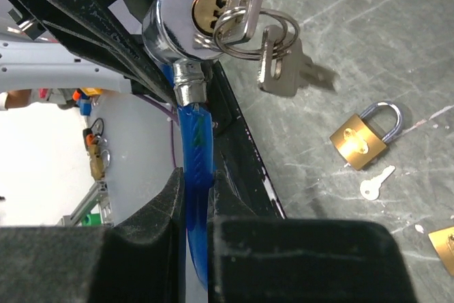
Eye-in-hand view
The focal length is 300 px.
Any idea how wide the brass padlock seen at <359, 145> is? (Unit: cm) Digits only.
4.6
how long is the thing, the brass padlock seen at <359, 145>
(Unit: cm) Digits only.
7.2
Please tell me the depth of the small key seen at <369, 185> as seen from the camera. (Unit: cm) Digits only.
31.1
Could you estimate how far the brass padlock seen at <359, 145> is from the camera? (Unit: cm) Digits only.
30.8
